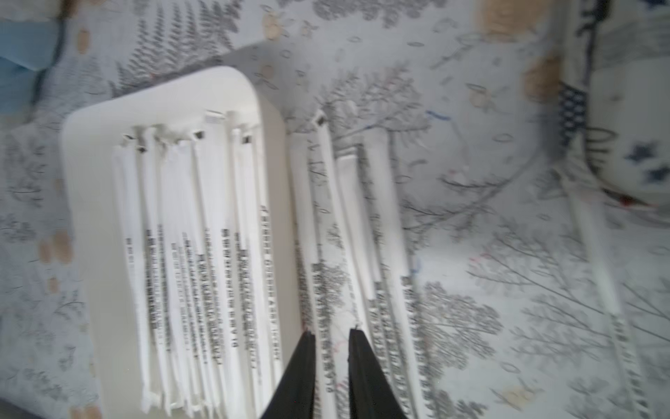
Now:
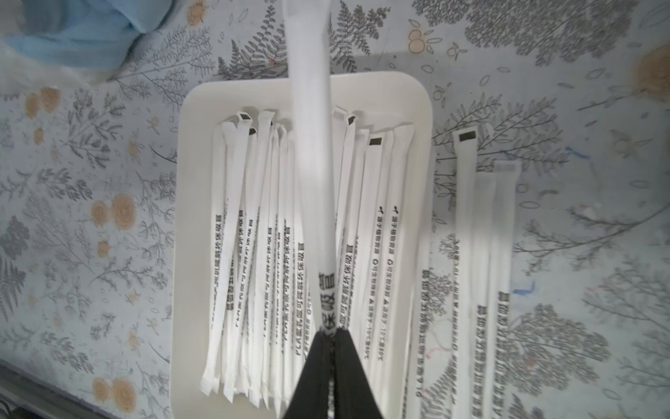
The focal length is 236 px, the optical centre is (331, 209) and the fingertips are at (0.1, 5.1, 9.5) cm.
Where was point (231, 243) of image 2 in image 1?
[141, 264]
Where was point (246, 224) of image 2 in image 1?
[153, 243]
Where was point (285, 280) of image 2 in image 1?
[194, 292]
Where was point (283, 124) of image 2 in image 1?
[168, 138]
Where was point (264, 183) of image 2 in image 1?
[160, 199]
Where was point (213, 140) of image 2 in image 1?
[110, 165]
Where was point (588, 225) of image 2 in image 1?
[461, 191]
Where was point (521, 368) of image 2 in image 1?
[421, 351]
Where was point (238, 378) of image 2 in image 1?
[175, 393]
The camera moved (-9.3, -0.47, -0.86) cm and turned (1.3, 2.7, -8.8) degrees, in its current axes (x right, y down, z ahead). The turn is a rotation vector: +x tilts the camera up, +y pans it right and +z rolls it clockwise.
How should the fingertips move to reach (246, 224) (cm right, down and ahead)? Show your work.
In image 1: (153, 243)
Lens distortion: small
Without the rotation = (153, 243) rotated by (-1.3, -2.7, 8.8) degrees = (131, 220)
Disparity in x = 131 − 246 = -115 px
Pixels from centre = 131 − 331 = -200 px
Depth = (focal length × move right − pixels from centre × move ahead) / disparity = (236 × (-9.3) − (-200) × (-0.86)) / (-115) = (-2194.8 − 172) / (-115) = -2366.8 / (-115) = 20.6 cm
Right of the camera = (x − centre x) × depth / focal length = (246 − 331) × 20.6 / 236 = -7.4 cm
Down from the camera = (y − centre y) × depth / focal length = (224 − 209) × 20.6 / 236 = 1.3 cm
From the fingertips = (right, down, depth) − fingertips = (-7.4, 1.3, 20.6) − (0.1, 5.1, 9.5) = (-7.5, -3.8, 11.1) cm
Between the fingers? no
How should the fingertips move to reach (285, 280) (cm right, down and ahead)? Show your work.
In image 1: (194, 292)
Lens distortion: small
Without the rotation = (194, 292) rotated by (-1.3, -2.7, 8.8) degrees = (166, 277)
Disparity in x = 166 − 285 = -119 px
Pixels from centre = 166 − 331 = -165 px
Depth = (focal length × move right − pixels from centre × move ahead) / disparity = (236 × (-9.3) − (-165) × (-0.86)) / (-119) = (-2194.8 − 141.9) / (-119) = -2336.7 / (-119) = 19.6 cm
Right of the camera ≈ -3.8 cm
Down from the camera ≈ 5.5 cm
From the fingertips = (right, down, depth) − fingertips = (-3.8, 5.5, 19.6) − (0.1, 5.1, 9.5) = (-3.9, 0.4, 10.1) cm
Between the fingers? no
